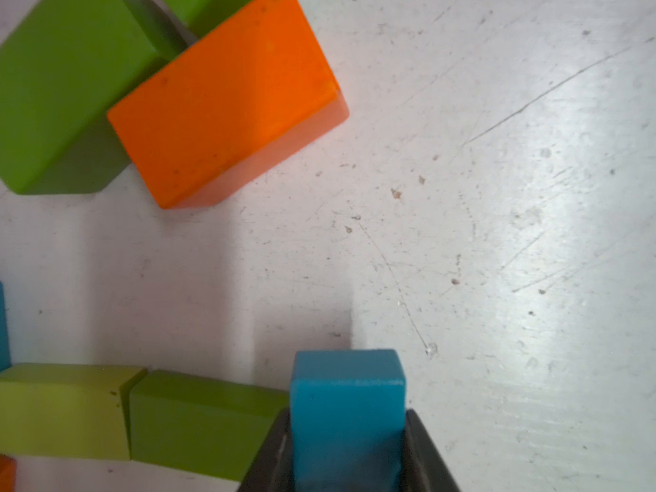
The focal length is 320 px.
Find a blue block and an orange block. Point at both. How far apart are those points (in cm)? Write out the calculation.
Blue block: at (347, 386), depth: about 8.0 cm
Orange block: at (245, 98), depth: about 8.2 cm
Difference across the image: about 7.3 cm
Depth difference = 8.2 - 8.0 = 0.2 cm
Total distance = sqrt(difference across the image^2 + depth difference^2) = sqrt(7.3^2 + 0.2^2) = 7.3 cm
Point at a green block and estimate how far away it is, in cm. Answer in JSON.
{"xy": [201, 423], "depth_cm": 11.7}
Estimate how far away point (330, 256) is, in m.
0.117
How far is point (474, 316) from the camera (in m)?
0.115
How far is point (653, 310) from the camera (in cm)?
10.9
